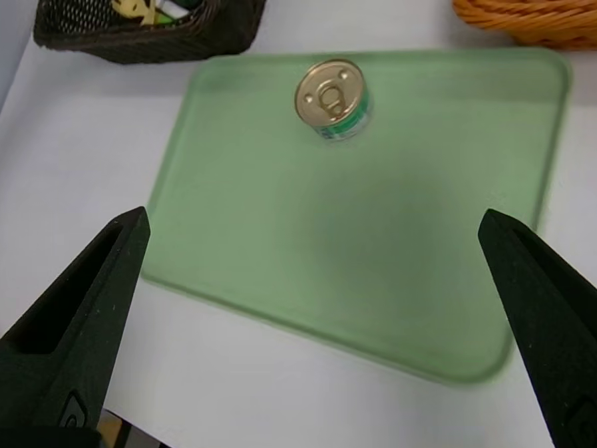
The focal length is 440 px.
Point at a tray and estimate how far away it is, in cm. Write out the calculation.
Location: (314, 230)
Opposite edges: (315, 338), (379, 53)
Apparent span = √((379 − 315)² + (338 − 53)²) = 292 px
Actual span ≈ 27.4 cm
Depth = focal length × actual span ÷ apparent span = 440 × 27.4 ÷ 292 = 41.3 cm
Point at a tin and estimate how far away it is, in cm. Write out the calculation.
Location: (332, 94)
Opposite edges: (319, 62), (344, 138)
Apparent span = √((344 − 319)² + (138 − 62)²) = 80 px
Actual span ≈ 7.1 cm
Depth = focal length × actual span ÷ apparent span = 440 × 7.1 ÷ 80 = 39.0 cm
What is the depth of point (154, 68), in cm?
56.2
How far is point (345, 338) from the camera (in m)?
0.36
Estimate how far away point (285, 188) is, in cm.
42.5
